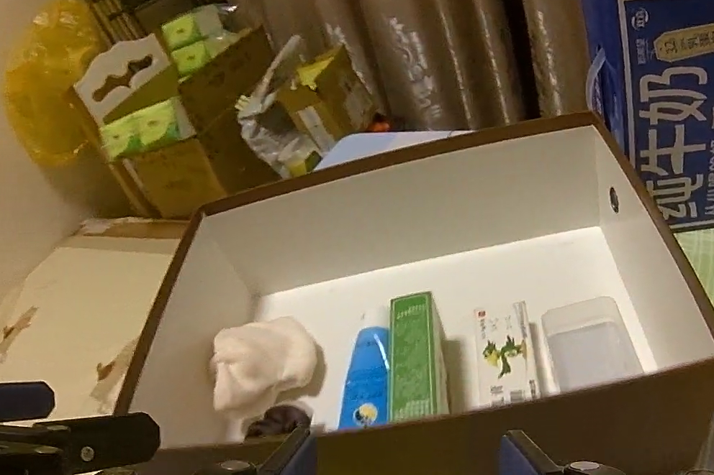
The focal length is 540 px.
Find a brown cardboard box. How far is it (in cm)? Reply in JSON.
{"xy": [330, 103], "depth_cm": 105.6}
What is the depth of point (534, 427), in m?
0.239
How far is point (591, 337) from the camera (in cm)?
37.6
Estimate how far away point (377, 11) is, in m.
1.474
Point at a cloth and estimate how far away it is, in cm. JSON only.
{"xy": [258, 362], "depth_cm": 39.3}
